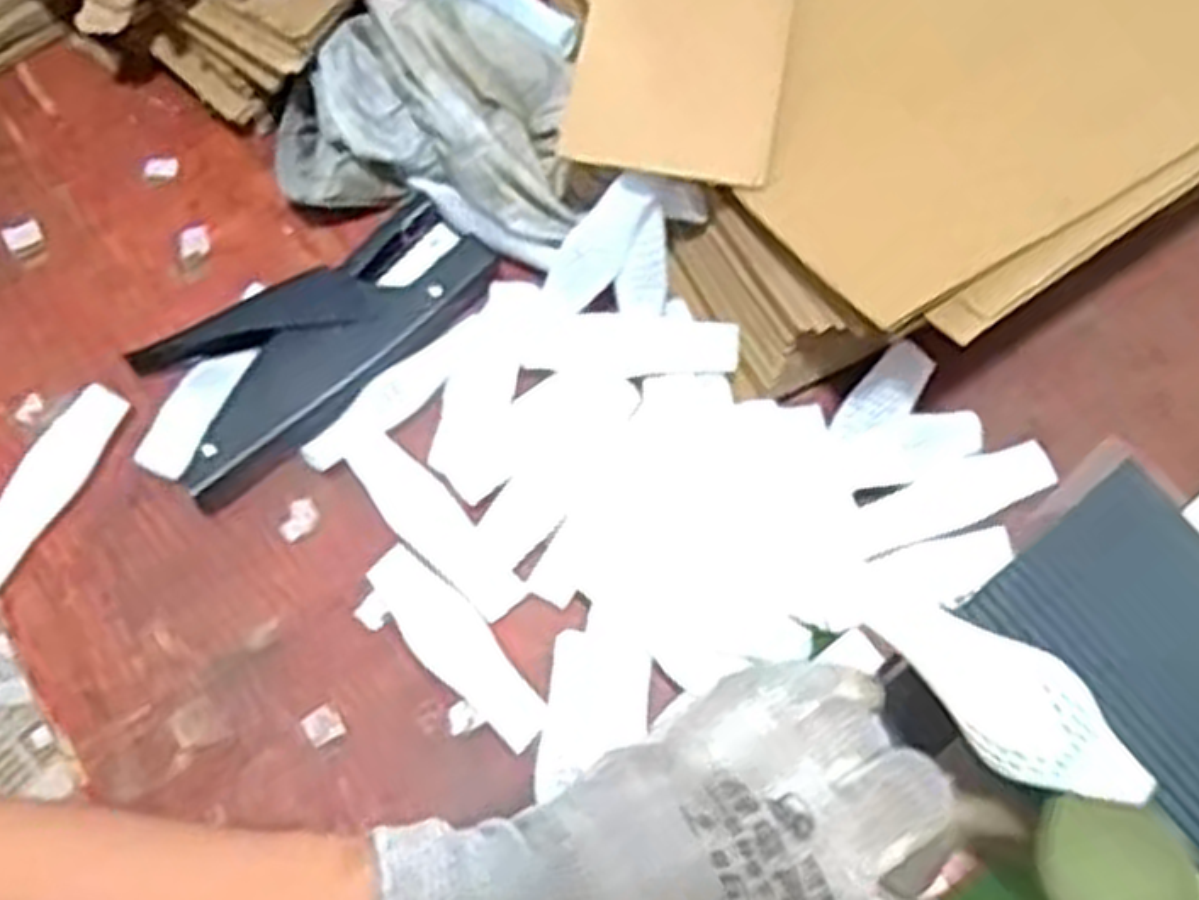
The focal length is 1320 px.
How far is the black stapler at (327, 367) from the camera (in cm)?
55.1
